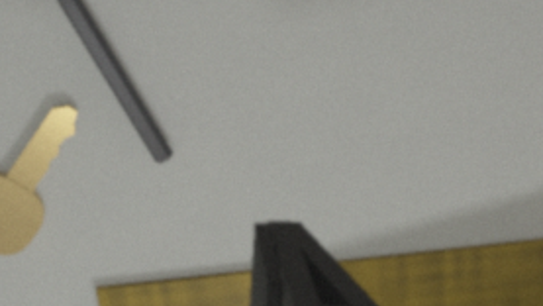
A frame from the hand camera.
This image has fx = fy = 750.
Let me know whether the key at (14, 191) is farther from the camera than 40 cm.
no
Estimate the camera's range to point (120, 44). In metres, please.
0.186
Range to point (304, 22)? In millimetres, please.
190
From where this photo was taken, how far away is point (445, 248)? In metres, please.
0.222
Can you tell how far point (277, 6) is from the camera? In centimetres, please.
18.7
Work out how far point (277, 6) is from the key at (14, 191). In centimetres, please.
8.5
